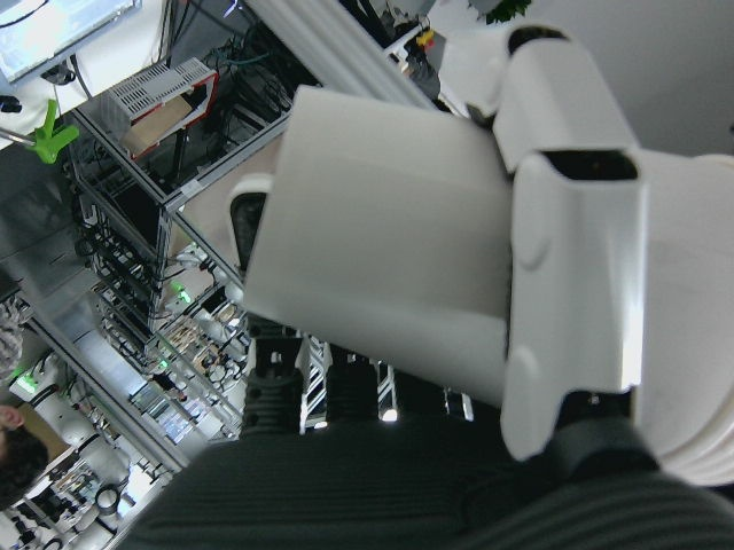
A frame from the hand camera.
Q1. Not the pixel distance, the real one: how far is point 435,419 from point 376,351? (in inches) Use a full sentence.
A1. Going straight from point 435,419 to point 376,351 covers 0.9 inches.

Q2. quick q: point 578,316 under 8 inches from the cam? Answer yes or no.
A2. yes

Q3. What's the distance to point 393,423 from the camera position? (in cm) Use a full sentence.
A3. The distance between the lens and point 393,423 is 13.2 centimetres.

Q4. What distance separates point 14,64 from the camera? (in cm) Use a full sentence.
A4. In this image, the depth of point 14,64 is roughly 83.6 centimetres.

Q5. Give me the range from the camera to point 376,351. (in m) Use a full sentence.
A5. Looking through the camera, point 376,351 is about 0.129 metres away.

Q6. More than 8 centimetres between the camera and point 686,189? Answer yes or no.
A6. yes

